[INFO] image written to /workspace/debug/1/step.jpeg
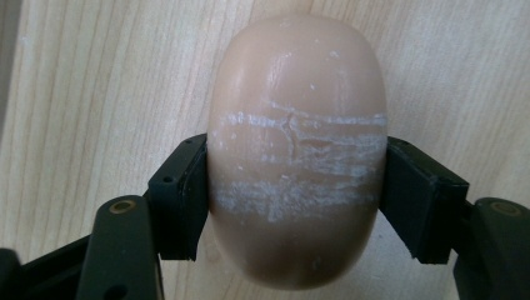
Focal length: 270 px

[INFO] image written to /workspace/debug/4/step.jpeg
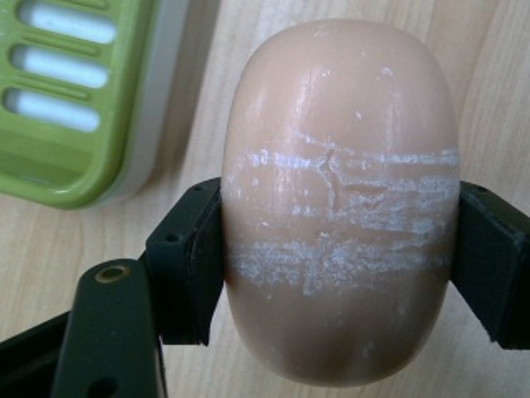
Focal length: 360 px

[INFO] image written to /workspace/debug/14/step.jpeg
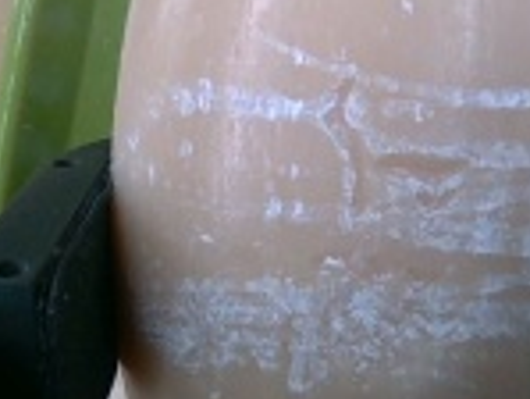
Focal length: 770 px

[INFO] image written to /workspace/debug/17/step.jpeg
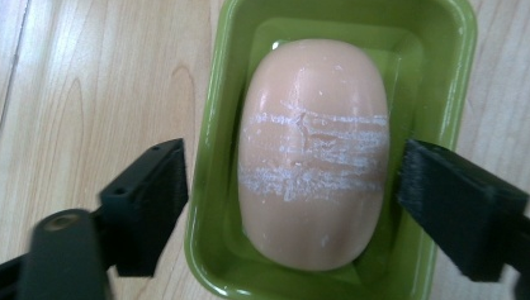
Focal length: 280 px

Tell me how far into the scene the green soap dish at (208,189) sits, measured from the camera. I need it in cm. About 11.0 centimeters.
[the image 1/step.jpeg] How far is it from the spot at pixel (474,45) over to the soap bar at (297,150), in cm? About 8.5 centimeters.
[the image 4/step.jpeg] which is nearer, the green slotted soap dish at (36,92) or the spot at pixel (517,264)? The spot at pixel (517,264).
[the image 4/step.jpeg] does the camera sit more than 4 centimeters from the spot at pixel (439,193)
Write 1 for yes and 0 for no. 1
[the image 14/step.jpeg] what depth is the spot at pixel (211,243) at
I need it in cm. About 7.3 centimeters.
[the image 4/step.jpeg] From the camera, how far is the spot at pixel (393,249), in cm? About 7.0 centimeters.
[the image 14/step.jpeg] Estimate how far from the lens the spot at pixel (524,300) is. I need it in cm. About 7.3 centimeters.
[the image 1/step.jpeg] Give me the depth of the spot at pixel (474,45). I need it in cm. About 10.0 centimeters.
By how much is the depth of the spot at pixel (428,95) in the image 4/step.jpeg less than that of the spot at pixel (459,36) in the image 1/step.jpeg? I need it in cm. 2.9 centimeters.
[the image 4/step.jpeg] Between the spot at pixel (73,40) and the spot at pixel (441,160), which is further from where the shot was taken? The spot at pixel (73,40).
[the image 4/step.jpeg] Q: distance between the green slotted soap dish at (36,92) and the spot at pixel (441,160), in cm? About 15.4 centimeters.
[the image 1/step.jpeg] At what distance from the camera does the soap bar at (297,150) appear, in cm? About 6.8 centimeters.
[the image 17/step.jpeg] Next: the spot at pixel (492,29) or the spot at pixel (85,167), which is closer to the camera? The spot at pixel (492,29).
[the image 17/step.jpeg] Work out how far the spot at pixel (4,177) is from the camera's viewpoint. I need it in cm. About 16.5 centimeters.
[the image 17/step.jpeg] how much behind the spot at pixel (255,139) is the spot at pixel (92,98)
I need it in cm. About 5.2 centimeters.
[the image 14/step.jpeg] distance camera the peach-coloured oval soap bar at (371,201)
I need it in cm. About 7.0 centimeters.
